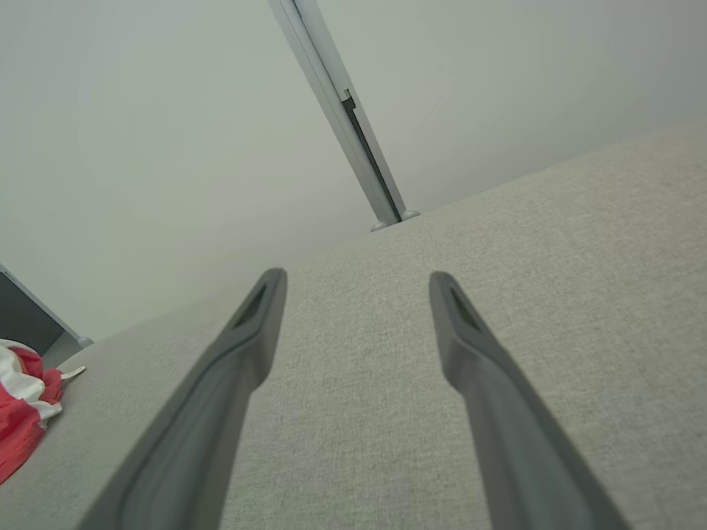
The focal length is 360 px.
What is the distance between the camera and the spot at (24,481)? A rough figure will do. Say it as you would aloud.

thirty-four centimetres

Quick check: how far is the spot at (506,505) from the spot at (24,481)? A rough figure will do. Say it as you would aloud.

forty-eight centimetres

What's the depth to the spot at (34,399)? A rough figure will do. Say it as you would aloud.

forty-one centimetres

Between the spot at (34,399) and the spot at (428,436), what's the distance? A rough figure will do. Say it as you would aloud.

forty-six centimetres

